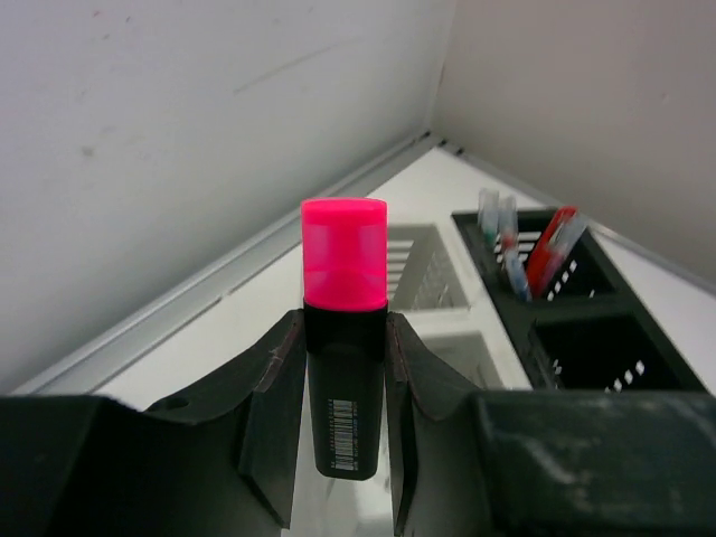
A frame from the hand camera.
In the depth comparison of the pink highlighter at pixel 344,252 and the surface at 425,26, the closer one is the pink highlighter at pixel 344,252.
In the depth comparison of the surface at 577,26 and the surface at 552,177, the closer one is the surface at 577,26.
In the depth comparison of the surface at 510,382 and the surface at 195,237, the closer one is the surface at 510,382.
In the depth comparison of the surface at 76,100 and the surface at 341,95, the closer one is the surface at 76,100.
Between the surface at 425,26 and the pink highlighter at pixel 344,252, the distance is 529mm.
